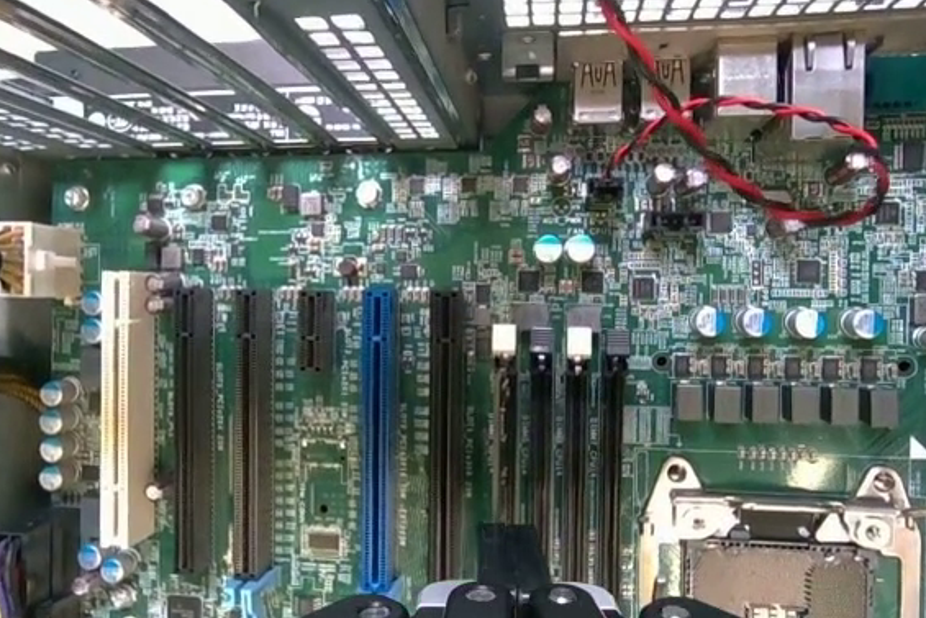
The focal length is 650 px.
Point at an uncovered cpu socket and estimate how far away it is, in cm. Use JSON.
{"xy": [797, 564], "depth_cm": 18.3}
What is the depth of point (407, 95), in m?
0.146
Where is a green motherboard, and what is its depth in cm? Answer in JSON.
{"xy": [477, 338], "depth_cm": 19.6}
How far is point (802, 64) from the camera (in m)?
0.155
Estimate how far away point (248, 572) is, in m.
0.197
